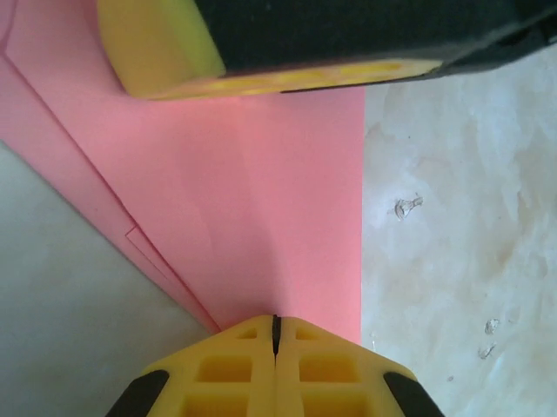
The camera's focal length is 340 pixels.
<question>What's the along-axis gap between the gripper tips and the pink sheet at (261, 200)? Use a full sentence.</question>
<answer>Ignoring sideways offset, the pink sheet at (261, 200) is ahead of the fingertips along the gripper's pointing direction by 0.7 inches.</answer>
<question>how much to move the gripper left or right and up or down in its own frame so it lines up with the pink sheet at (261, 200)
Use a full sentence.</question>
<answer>It's 0.2 inches to the left and 1.3 inches up in the gripper's frame.</answer>
